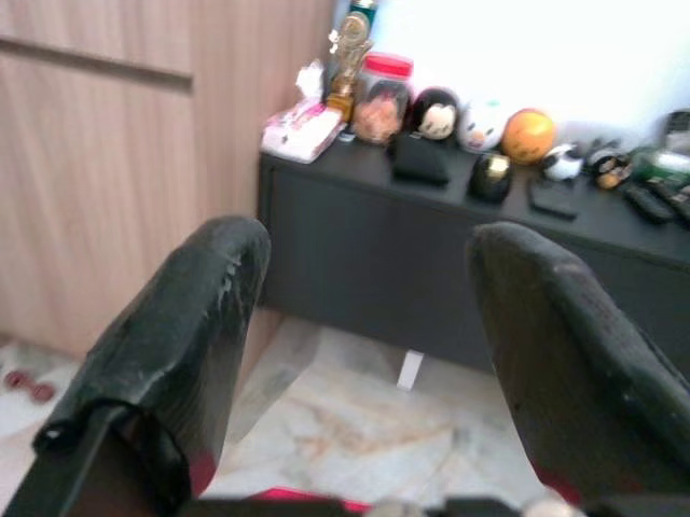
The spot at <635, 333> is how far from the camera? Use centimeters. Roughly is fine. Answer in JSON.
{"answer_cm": 6}
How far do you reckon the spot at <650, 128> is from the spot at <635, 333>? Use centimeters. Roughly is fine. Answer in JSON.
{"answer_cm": 110}
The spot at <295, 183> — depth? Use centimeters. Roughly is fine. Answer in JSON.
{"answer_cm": 75}
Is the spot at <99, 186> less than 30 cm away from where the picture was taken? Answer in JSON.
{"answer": false}
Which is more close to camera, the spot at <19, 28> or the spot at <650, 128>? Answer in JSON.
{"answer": "spot at <19, 28>"}
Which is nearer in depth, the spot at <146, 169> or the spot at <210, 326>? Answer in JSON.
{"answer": "spot at <210, 326>"}
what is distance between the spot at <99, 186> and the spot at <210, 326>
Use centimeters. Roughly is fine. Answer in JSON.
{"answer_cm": 68}
